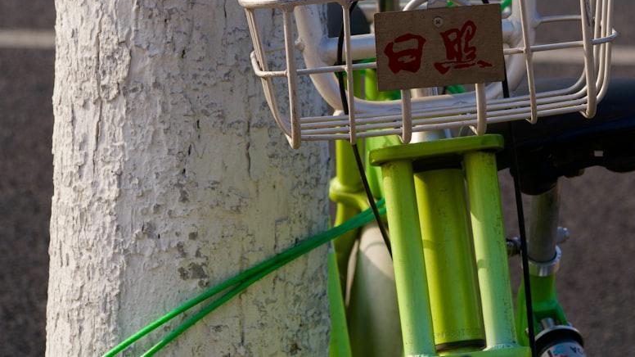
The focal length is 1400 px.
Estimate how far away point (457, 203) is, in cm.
137.7
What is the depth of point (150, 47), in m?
1.392
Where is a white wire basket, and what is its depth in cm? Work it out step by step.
Location: (528, 42)
Opposite edges: (253, 65), (613, 29)
Apparent size = √((613 - 253)² + (65 - 29)²) = 362 px
True size ≈ 33.4 cm
Depth = focal length · true size / apparent size = 1400 · 33.4 / 362 = 129.2 cm
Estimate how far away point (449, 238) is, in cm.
136.6
